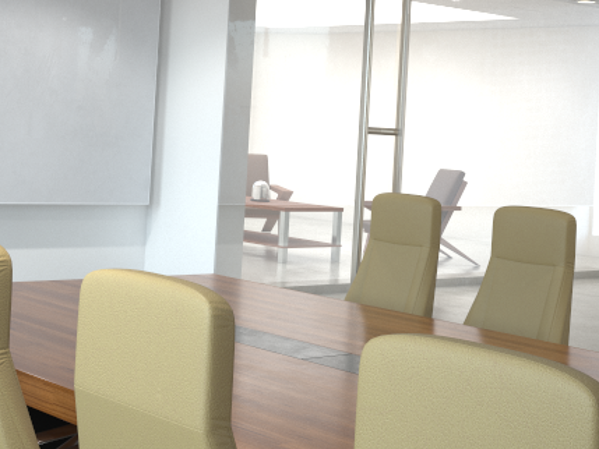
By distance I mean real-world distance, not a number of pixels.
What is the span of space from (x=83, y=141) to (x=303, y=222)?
6.87ft

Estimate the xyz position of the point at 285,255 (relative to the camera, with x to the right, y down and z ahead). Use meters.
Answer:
(-0.11, 0.24, 9.79)

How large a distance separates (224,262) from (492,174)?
2823 millimetres

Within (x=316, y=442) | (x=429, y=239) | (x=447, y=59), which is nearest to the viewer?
(x=316, y=442)

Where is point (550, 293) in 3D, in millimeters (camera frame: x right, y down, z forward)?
(1147, 309, 5865)

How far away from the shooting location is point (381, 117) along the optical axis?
29.7ft

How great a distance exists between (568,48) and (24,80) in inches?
173

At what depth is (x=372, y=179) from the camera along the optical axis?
359 inches

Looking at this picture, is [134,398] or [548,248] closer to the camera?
[134,398]

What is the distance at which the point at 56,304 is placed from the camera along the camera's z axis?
17.5ft

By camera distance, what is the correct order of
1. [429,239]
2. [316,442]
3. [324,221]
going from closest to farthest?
1. [316,442]
2. [429,239]
3. [324,221]

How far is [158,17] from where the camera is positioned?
35.3 feet

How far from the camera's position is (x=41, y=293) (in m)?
5.64

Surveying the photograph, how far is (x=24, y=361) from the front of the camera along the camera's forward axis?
4.08 meters

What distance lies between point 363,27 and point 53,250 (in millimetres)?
3354

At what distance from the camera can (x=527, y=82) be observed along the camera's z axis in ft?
26.7

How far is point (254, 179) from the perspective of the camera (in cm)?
1005

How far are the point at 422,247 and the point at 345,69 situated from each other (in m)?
3.12

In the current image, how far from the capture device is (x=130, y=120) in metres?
10.7

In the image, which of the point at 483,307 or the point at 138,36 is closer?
the point at 483,307

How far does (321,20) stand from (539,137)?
7.20ft

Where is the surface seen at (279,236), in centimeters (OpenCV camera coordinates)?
(-16, 9, 984)

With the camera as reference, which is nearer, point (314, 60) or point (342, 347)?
point (342, 347)
